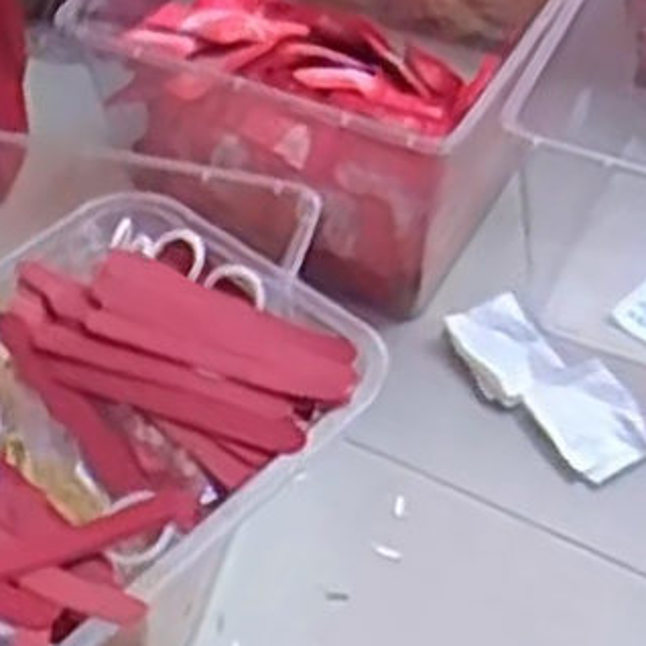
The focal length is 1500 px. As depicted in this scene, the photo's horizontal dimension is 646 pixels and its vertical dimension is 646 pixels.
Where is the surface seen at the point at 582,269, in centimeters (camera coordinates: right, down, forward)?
(18.4, -3.9, 108.0)

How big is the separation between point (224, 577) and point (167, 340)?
254 mm

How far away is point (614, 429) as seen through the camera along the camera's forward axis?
3.301 ft

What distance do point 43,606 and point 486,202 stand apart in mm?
488

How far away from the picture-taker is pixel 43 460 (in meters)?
0.72

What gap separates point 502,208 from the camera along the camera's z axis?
102.9 centimetres

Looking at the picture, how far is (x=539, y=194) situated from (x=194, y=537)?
1.507ft

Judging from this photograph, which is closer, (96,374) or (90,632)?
(90,632)

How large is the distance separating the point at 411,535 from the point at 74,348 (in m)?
0.31

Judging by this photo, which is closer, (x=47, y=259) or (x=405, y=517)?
(x=47, y=259)

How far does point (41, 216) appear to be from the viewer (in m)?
1.12

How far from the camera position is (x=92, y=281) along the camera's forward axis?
0.76 m

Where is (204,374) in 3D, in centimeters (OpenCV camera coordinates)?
(-5.7, 2.5, 71.9)

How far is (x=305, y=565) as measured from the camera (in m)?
0.94

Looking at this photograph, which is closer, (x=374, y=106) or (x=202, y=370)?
(x=202, y=370)

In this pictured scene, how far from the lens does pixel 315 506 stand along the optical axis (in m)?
0.97

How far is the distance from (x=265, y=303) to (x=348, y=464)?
0.845 feet

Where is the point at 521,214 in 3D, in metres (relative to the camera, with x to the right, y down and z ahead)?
(0.135, -0.075, 1.033)

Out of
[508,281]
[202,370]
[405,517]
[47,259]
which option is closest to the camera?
[202,370]

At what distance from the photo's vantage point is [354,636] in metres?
0.91

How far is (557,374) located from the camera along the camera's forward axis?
1.04 m

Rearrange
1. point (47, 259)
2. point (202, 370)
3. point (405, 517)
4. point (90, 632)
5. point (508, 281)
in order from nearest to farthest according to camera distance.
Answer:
1. point (90, 632)
2. point (202, 370)
3. point (47, 259)
4. point (405, 517)
5. point (508, 281)

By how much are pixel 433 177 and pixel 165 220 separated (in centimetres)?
26.2
